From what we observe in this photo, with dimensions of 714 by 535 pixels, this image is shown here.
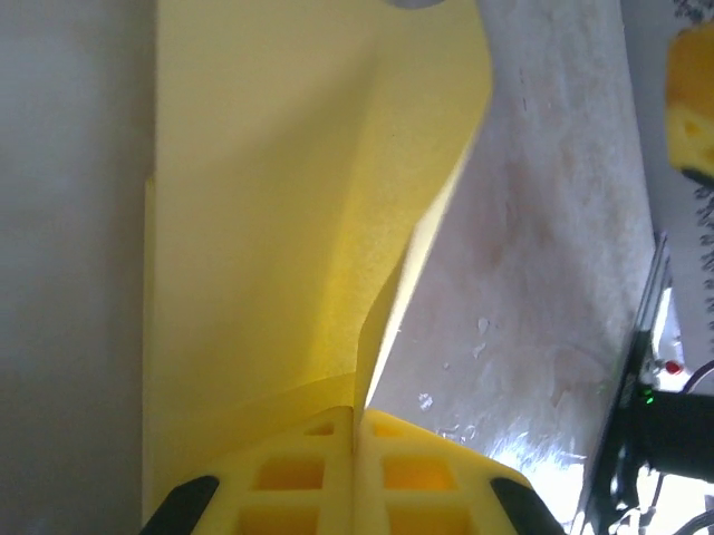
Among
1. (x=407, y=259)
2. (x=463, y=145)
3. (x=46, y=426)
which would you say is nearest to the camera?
(x=46, y=426)

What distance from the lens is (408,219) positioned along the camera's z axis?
14.0 cm

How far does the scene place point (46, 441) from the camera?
66 mm

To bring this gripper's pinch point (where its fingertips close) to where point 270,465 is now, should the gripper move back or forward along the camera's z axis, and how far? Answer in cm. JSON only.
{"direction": "back", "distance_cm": 2.3}

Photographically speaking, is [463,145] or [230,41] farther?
[463,145]

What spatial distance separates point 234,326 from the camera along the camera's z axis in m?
0.091

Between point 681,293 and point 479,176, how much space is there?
1.788 feet

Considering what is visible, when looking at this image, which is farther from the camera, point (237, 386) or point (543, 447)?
point (543, 447)

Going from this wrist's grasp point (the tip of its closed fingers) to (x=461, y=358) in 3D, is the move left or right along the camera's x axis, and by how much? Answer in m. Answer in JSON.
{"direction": "right", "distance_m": 0.040}

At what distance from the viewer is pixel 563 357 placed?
0.799 ft

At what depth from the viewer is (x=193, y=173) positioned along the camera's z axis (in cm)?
8.6

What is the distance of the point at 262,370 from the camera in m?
0.096

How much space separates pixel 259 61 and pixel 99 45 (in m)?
0.035

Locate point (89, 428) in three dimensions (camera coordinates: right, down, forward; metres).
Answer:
(-0.042, 0.026, 0.070)

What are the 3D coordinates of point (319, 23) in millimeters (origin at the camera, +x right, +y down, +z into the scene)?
(-8, -65, 115)

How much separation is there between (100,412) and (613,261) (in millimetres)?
373

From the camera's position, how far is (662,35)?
0.472 metres

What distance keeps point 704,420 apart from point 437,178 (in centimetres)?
28.9

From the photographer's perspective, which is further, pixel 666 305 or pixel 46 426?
pixel 666 305

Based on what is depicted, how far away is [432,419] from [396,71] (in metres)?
0.113

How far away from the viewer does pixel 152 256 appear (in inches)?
3.13

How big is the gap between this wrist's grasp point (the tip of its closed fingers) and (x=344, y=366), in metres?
0.023

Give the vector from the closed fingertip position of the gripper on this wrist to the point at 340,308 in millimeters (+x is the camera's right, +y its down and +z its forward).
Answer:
(-3, -25, 21)

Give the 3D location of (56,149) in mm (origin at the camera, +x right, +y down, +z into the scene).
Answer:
(-47, -19, 69)

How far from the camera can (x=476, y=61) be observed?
0.603 feet

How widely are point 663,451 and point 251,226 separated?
35.2 cm

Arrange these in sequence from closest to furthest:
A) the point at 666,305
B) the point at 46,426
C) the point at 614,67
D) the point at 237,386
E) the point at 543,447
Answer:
1. the point at 46,426
2. the point at 237,386
3. the point at 543,447
4. the point at 614,67
5. the point at 666,305
